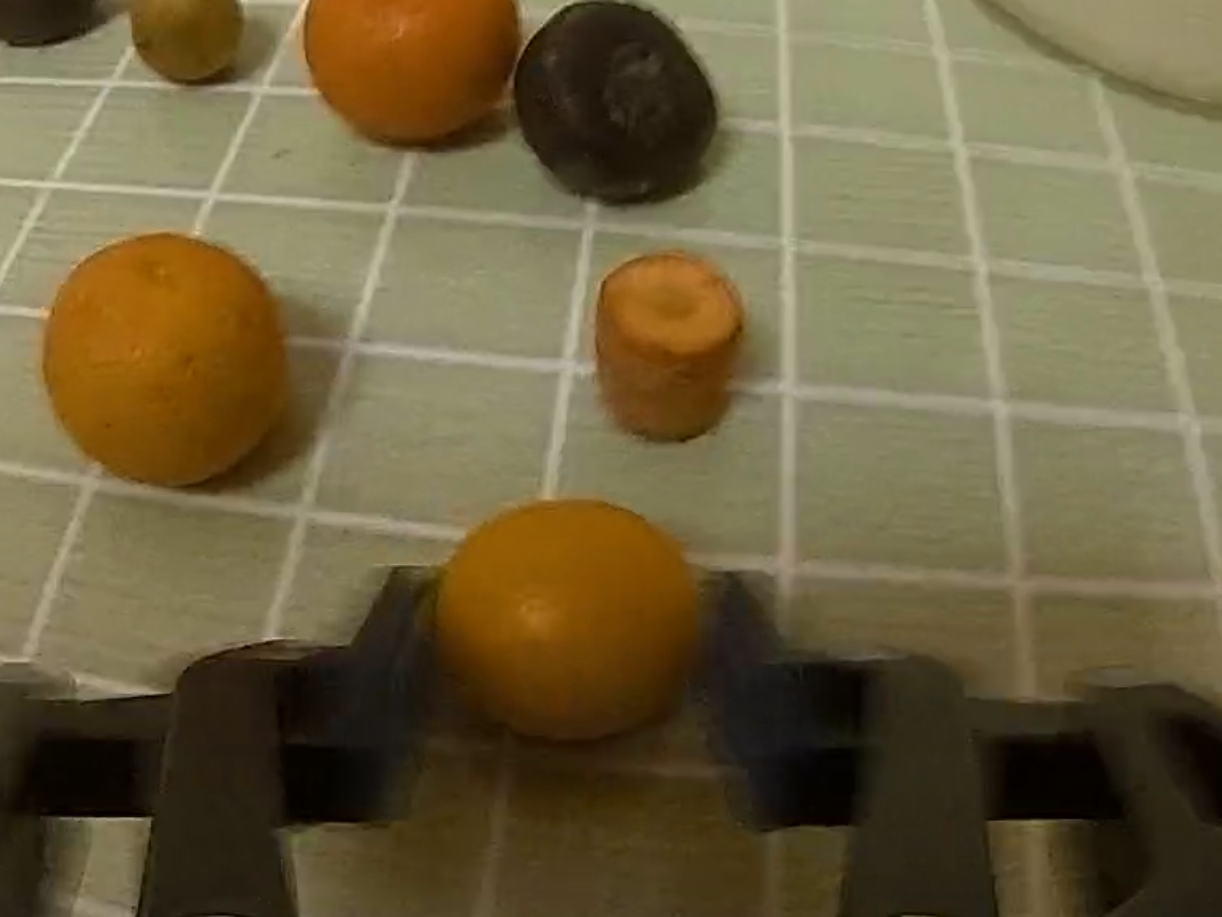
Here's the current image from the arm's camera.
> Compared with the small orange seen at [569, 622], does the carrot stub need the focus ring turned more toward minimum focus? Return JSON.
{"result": "no"}
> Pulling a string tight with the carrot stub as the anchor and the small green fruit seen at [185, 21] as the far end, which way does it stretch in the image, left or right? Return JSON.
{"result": "left"}
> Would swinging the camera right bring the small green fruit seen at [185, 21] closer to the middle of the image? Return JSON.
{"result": "no"}
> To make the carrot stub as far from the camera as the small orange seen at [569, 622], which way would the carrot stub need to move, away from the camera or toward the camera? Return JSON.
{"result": "toward the camera"}
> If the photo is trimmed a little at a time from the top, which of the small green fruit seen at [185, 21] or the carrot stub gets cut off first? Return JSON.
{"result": "the small green fruit"}
